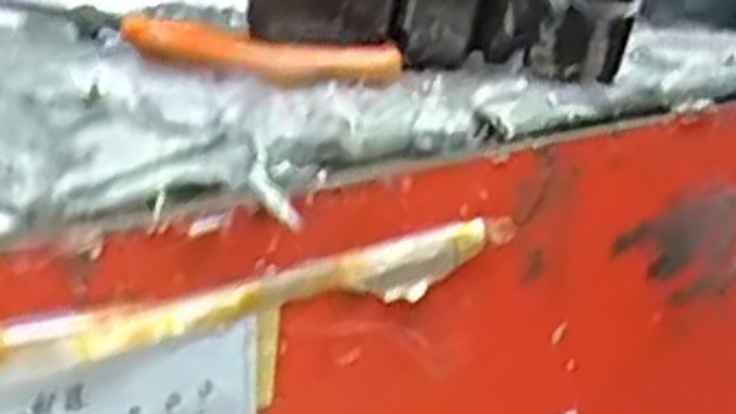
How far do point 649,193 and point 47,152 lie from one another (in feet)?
0.802

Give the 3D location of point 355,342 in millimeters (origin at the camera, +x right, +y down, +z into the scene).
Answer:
(-3, 39, 371)

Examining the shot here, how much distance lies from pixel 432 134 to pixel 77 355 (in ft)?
0.437

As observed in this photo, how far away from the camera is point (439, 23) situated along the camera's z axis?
1.439 feet

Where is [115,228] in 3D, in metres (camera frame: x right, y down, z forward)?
(-0.058, 0.005, 0.296)

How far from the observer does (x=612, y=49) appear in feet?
1.432

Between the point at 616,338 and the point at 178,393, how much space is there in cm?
22.6

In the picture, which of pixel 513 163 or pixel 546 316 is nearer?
pixel 513 163

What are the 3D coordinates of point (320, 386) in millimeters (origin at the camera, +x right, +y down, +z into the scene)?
(-13, 51, 364)

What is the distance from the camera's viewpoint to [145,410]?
315mm

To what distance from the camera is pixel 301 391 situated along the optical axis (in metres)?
0.359

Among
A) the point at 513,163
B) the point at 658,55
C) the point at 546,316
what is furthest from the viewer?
the point at 658,55

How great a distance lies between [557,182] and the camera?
1.390ft

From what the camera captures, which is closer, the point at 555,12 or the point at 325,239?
the point at 325,239

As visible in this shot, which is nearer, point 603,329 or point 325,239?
point 325,239

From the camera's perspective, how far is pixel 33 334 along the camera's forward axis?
0.283 metres

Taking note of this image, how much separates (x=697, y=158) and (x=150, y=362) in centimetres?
25.4

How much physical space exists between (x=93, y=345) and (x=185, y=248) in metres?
0.032

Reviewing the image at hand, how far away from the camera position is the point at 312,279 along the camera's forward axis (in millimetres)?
348

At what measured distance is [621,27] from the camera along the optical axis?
43.0cm

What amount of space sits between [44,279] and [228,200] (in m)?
0.056

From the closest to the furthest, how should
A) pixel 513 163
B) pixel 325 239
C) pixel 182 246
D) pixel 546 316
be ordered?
pixel 182 246 < pixel 325 239 < pixel 513 163 < pixel 546 316

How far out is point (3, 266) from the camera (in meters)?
0.274
